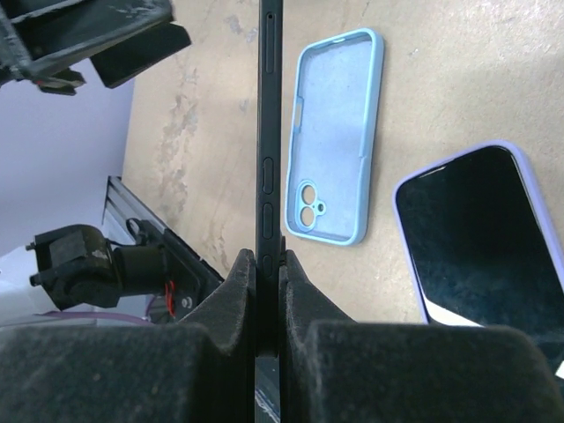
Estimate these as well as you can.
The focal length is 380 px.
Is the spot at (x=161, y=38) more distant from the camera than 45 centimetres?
no
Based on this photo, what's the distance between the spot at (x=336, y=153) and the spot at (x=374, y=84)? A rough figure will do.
Roughly 6 centimetres.
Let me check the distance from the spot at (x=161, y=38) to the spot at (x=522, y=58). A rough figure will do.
Approximately 24 centimetres.
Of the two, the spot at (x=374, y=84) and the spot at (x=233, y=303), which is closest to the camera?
The spot at (x=233, y=303), by the look of it.
